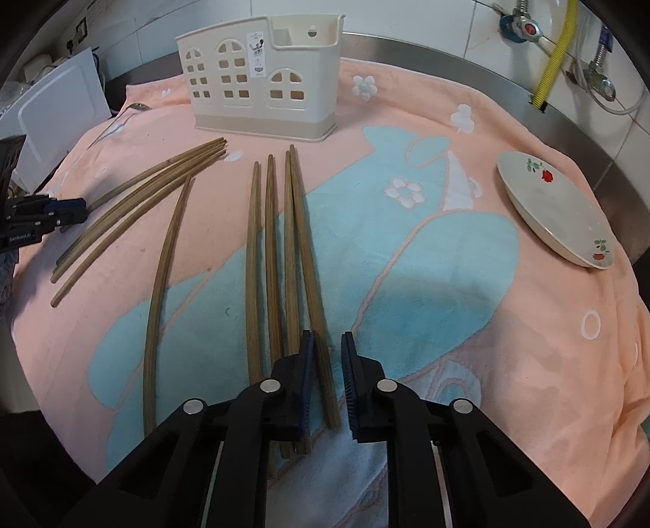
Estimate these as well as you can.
What's the camera's distance to pixel (x=143, y=226)?
a: 0.089 m
b: 0.172 m
b: 0.172 m
Which is closer: pixel (x=341, y=403), pixel (x=347, y=297)?
a: pixel (x=347, y=297)
b: pixel (x=341, y=403)
b: pixel (x=341, y=403)
Which of pixel (x=371, y=255) or pixel (x=363, y=151) is the shorter distance from the camera?
a: pixel (x=371, y=255)
b: pixel (x=363, y=151)
a: pixel (x=371, y=255)
Say whether pixel (x=387, y=88) sits closer to the lens than pixel (x=406, y=184) does.
a: No
b: Yes
a: No
How far off is pixel (x=341, y=403) from pixel (x=387, y=88)?
a: 0.191 m
b: 0.364 m
b: 0.364 m
